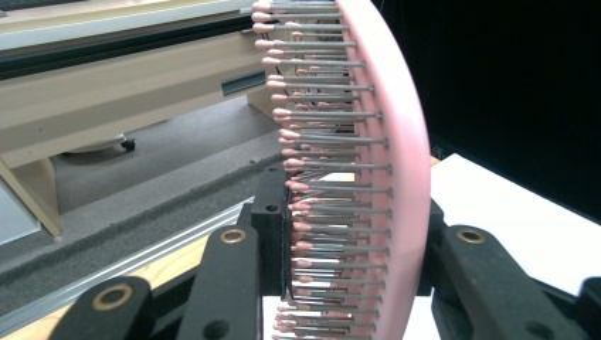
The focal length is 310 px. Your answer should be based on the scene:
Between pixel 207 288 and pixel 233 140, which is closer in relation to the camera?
pixel 207 288

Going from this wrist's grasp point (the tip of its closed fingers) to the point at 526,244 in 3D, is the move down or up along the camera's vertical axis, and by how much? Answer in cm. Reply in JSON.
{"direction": "down", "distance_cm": 7.1}

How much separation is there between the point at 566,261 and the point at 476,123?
773mm

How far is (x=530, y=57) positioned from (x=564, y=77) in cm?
9.4

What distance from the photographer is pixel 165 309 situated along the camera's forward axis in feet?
0.213

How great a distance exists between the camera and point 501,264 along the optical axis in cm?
6.2

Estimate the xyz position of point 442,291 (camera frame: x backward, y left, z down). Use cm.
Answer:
(-7.1, -3.3, 2.8)

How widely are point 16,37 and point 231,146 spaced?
3.022ft

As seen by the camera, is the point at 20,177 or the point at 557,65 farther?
the point at 20,177

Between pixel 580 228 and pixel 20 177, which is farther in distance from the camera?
pixel 20 177

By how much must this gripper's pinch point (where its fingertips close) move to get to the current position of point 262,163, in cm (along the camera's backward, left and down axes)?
(-139.6, 19.7, -4.0)

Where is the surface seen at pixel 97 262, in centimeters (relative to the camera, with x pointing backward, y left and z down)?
(-110.4, 73.8, 33.5)

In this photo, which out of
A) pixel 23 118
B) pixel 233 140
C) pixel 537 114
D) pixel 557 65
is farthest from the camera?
pixel 233 140

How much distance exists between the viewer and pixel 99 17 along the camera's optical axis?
0.937 metres

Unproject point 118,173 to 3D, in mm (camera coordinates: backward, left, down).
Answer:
(-1503, 898, 16)

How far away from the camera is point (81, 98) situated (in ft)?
3.404

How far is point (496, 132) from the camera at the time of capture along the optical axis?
0.931 meters

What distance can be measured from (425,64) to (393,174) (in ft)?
3.776

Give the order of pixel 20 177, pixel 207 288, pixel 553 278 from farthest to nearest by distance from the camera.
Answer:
pixel 20 177 → pixel 553 278 → pixel 207 288

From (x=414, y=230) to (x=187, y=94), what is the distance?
4.307 ft

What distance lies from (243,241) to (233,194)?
1313mm

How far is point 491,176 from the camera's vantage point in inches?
16.32

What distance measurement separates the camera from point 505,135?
912mm

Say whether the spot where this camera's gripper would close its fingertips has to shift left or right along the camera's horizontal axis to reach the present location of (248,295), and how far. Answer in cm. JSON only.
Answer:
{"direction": "left", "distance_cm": 1.9}

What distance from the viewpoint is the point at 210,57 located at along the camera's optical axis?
1.214 m

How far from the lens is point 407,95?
69 mm

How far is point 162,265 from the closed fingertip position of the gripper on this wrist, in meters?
0.310
